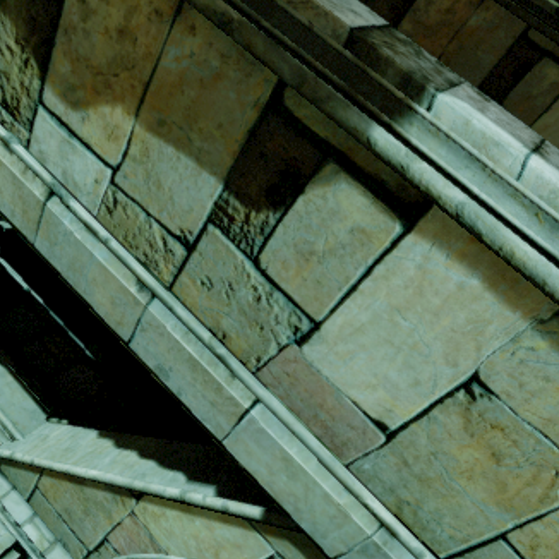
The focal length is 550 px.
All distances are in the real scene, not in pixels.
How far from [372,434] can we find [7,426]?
14.4ft

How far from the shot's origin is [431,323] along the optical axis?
249 cm

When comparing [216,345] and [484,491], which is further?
[216,345]

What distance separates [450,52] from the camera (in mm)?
7546

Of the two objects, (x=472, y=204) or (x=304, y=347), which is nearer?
(x=472, y=204)

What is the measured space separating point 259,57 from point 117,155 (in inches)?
42.4

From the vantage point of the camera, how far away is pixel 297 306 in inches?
110

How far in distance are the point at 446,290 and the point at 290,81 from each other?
106cm

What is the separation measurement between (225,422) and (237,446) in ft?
0.55

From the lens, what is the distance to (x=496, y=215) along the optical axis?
87.9 inches

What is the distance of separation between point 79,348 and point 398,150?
5.71m

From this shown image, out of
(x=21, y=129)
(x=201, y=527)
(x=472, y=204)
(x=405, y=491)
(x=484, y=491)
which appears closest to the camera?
(x=472, y=204)

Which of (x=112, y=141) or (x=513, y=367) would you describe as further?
(x=112, y=141)

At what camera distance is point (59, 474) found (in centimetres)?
485

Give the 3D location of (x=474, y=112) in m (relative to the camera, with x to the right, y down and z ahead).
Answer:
(0.73, -0.64, 2.34)

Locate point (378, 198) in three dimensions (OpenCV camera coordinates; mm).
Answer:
(384, -330, 2398)

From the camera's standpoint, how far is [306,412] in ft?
9.87

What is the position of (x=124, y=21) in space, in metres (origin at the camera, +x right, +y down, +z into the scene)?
(-0.77, -1.27, 2.67)

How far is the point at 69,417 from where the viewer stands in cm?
613

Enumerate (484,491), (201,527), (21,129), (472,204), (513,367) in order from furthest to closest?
(201,527) → (21,129) → (484,491) → (513,367) → (472,204)

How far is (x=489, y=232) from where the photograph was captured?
217cm

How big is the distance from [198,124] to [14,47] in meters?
1.38

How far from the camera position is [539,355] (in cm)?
232
